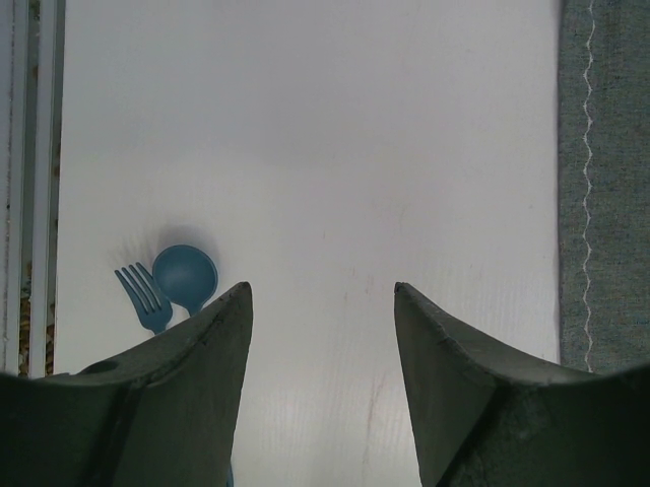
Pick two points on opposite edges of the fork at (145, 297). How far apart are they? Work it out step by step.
Physical size ≈ 2.0 cm
Edge pixels: (133, 304), (159, 290)
Size in pixels = √((159 − 133)² + (304 − 290)²) = 30 px
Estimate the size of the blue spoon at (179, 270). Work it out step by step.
Physical size ≈ 4.2 cm
Edge pixels: (159, 254), (210, 295)
Size in pixels = √((210 − 159)² + (295 − 254)²) = 65 px
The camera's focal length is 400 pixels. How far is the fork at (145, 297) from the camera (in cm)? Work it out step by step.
Distance from the camera = focal length × physical size ÷ size in pixels = 400 × 2.0 ÷ 30 = 26.7 cm
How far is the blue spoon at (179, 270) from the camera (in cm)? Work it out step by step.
Distance from the camera = focal length × physical size ÷ size in pixels = 400 × 4.2 ÷ 65 = 25.8 cm
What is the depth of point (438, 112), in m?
0.28
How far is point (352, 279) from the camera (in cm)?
27.9
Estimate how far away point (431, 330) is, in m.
0.10
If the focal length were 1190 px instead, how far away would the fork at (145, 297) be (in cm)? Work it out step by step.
Distance from the camera = focal length × physical size ÷ size in pixels = 1190 × 2.0 ÷ 30 = 79.3 cm
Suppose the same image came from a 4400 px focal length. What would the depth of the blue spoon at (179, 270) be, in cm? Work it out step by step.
Distance from the camera = focal length × physical size ÷ size in pixels = 4400 × 4.2 ÷ 65 = 284.3 cm
